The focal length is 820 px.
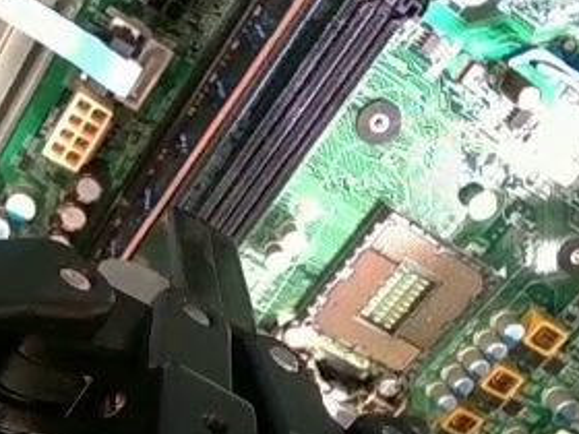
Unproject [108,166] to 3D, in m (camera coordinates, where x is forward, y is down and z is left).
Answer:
(0.211, -0.013, 0.047)

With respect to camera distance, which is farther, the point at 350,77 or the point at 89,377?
the point at 350,77

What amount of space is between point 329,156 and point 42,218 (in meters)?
0.079

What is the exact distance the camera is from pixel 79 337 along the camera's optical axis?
0.106 meters

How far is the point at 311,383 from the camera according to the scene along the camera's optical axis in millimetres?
124

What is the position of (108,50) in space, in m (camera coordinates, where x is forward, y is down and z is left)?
(0.183, -0.037, 0.041)

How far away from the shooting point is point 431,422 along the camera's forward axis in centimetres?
26.9

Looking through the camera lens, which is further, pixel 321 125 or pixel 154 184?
pixel 321 125

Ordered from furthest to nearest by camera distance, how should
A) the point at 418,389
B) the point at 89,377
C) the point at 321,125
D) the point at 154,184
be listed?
the point at 418,389, the point at 321,125, the point at 154,184, the point at 89,377

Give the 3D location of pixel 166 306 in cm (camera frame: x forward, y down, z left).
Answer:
(12.0, 1.3, 1.8)

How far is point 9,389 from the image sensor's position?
10.1 cm

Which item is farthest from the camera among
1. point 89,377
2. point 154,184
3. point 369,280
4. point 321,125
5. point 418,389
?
point 418,389

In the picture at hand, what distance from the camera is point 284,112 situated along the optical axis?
0.212 meters

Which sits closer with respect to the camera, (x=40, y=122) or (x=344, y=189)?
(x=40, y=122)

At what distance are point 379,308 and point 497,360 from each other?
1.61 inches

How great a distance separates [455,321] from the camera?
0.825 ft

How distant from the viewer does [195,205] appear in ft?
0.718

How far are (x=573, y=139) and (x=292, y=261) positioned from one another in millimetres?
81

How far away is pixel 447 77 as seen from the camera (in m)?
0.222

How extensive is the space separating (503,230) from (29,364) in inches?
6.68

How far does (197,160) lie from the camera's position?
0.593ft

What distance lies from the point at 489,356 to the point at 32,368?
0.178 m
